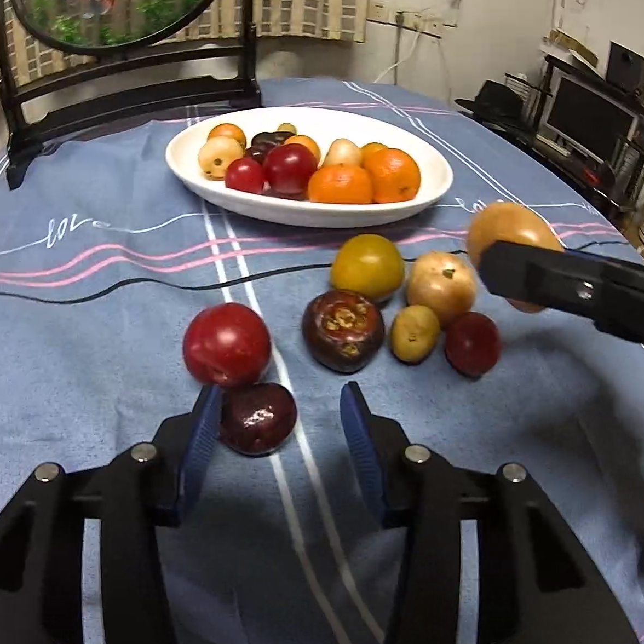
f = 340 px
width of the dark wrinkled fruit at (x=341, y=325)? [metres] It measures about 0.040 m.
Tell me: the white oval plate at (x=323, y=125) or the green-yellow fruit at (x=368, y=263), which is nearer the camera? Should be the green-yellow fruit.
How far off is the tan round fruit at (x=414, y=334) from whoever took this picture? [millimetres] Estimated at 151 mm.
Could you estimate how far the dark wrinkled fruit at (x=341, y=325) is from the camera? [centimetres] Looks like 15.6 cm.
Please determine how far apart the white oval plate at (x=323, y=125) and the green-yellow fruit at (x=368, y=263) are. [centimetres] approx 25.9 cm
